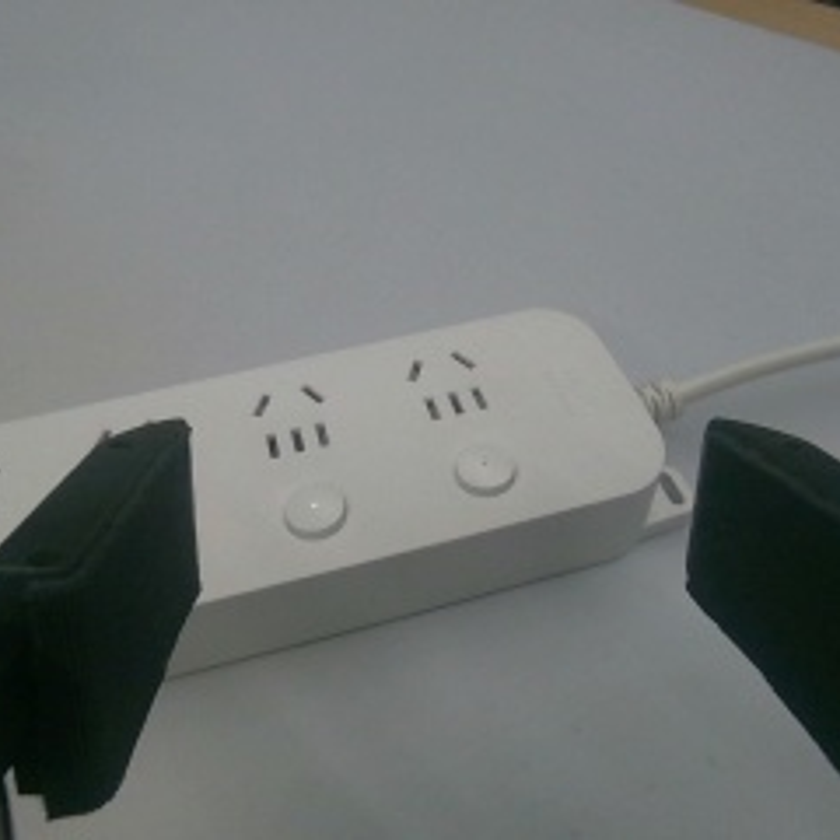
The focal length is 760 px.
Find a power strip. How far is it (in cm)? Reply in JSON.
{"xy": [428, 467], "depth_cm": 18.8}
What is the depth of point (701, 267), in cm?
28.2
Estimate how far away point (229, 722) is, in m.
0.18
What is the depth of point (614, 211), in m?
0.31
